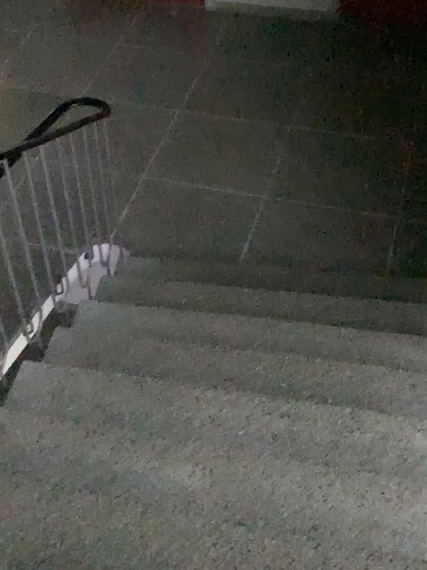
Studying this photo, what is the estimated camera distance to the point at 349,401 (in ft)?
9.64

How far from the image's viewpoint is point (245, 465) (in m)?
2.53

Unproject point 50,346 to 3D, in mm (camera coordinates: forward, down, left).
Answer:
(3206, 228, 614)

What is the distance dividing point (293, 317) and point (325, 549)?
1.52 m

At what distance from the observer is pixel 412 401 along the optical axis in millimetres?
2960

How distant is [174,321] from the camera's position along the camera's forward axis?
139 inches

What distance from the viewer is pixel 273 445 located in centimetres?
265

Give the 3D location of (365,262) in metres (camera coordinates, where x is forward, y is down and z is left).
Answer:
(4.28, -0.12, -0.76)

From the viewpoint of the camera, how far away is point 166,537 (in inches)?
86.2

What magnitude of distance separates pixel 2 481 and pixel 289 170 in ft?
9.98

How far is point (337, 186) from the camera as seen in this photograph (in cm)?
479

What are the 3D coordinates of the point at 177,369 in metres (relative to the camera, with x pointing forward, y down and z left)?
(3.09, 0.30, 0.13)

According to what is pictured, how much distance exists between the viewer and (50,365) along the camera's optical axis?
3.04m

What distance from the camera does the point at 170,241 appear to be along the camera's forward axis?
4.37 meters
